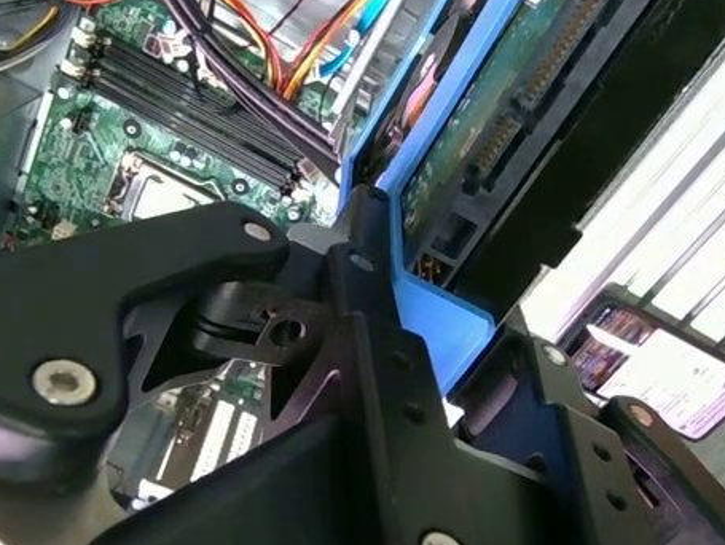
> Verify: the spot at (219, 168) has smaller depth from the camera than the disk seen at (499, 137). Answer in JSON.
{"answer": false}
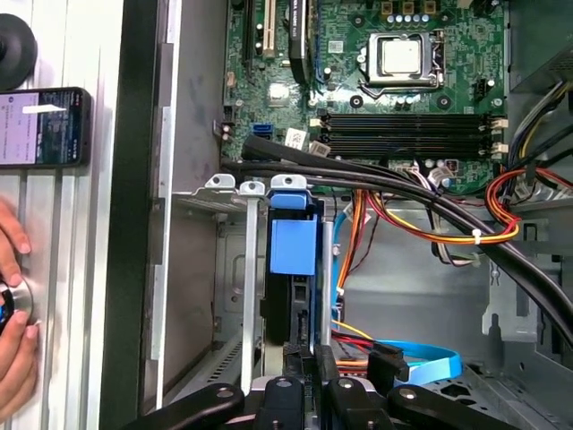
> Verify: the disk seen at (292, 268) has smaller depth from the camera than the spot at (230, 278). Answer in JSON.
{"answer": true}
